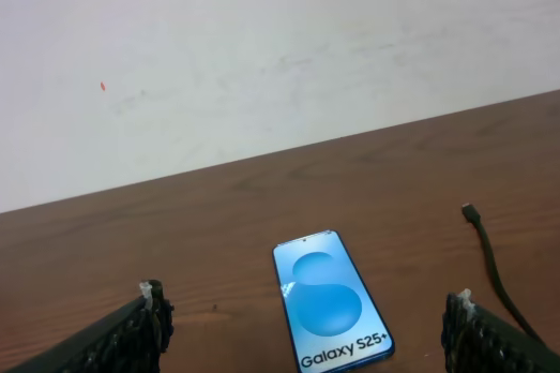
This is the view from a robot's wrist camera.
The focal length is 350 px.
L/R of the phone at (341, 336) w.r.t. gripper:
right
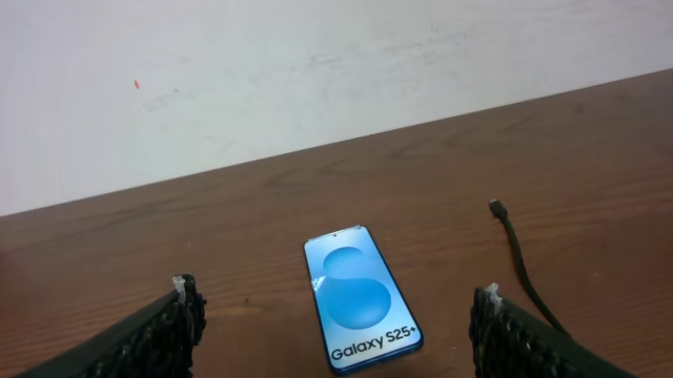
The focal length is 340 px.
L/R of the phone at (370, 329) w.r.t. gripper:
right
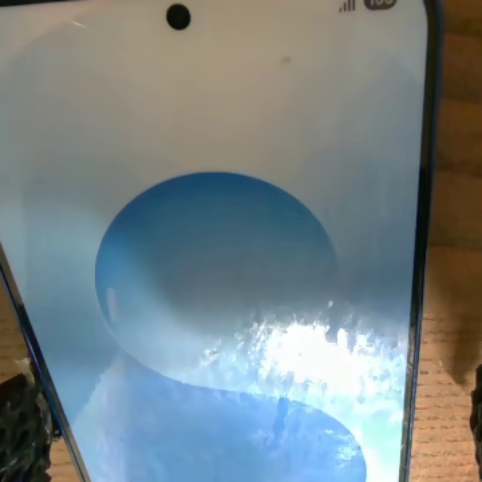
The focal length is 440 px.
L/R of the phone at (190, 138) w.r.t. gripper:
left
